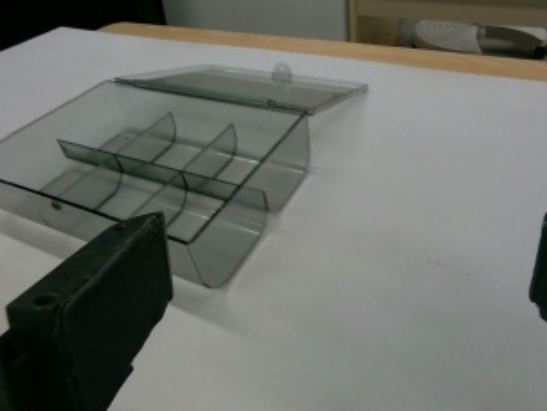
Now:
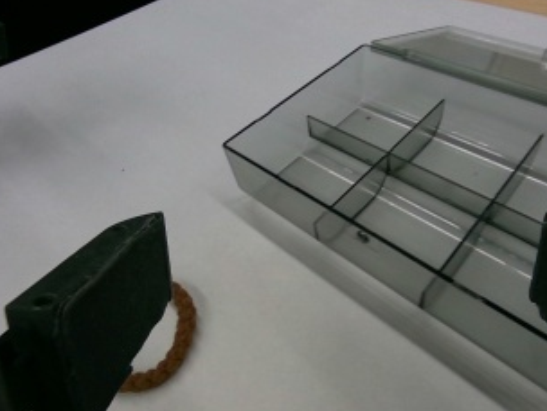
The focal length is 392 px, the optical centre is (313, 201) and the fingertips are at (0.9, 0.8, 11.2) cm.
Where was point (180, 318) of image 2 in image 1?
out of view
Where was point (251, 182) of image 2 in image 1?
[3, 199]
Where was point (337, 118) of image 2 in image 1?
[96, 141]
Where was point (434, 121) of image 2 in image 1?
[168, 130]
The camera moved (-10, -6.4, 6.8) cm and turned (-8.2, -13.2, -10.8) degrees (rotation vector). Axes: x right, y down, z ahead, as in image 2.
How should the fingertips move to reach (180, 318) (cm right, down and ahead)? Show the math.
Match in image 1: out of view, so can't triangulate
Depth by eye: about 18.5 cm
Right of the camera = (x - centre x) * depth / focal length = (180 - 313) * 18.5 / 392 = -6.3 cm
Down from the camera = (y - centre y) * depth / focal length = (318 - 201) * 18.5 / 392 = 5.5 cm
From the fingertips = (right, down, depth) - fingertips = (-6.3, 5.5, 18.5) - (0.9, 0.8, 11.2) = (-7.2, 4.7, 7.3) cm
Would the fingertips close on that exact spot? no
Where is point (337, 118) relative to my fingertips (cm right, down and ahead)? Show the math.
Match in image 1: (96, 141)
Lens distortion: small
Corrected for the turn = (96, 141) rotated by (8.2, 13.2, 10.8) degrees = (215, 60)
Parallax in x = 215 - 337 = -122 px
Pixels from centre = 215 - 313 = -98 px
Depth = (focal length * move right - pixels from centre * move ahead) / parallax = (392 * (-10) - (-98) * 6.8) / (-122) = (-3920 - (-666.4)) / (-122) = -3253.6 / (-122) = 26.7 cm
Right of the camera = (x - centre x) * depth / focal length = (337 - 313) * 26.7 / 392 = 1.6 cm
Down from the camera = (y - centre y) * depth / focal length = (118 - 201) * 26.7 / 392 = -5.7 cm
From the fingertips = (right, down, depth) - fingertips = (1.6, -5.7, 26.7) - (0.9, 0.8, 11.2) = (0.7, -6.5, 15.5) cm
Would the fingertips close on that exact spot? no
